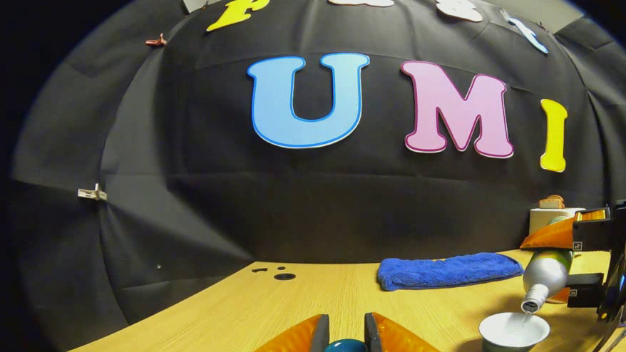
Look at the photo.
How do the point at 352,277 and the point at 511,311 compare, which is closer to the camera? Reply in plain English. It's the point at 511,311.
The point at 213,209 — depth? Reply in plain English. 62 cm from the camera.
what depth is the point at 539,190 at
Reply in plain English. Somewhere near 48 cm.
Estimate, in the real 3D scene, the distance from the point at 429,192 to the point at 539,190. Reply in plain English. That's roughly 44 cm.
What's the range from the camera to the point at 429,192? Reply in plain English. 55 cm from the camera.
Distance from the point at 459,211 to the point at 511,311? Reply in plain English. It's about 39 cm.
